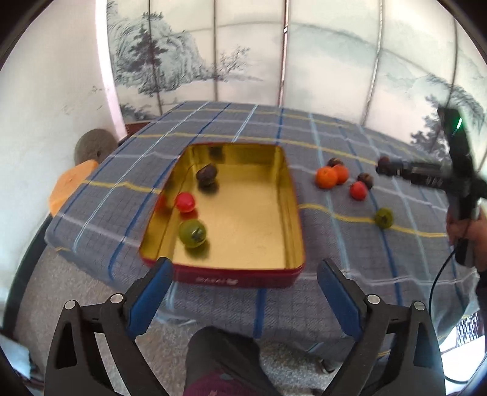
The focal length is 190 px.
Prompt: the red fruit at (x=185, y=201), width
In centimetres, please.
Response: 3.1 centimetres

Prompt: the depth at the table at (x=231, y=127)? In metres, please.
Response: 0.487 metres

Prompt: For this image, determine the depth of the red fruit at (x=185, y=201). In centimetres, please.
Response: 25.7 centimetres

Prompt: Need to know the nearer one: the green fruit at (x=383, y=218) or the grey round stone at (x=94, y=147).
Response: the green fruit

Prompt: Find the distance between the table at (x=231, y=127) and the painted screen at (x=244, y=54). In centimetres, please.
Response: 73.1 centimetres

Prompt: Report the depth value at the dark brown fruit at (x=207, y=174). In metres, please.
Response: 0.301 metres

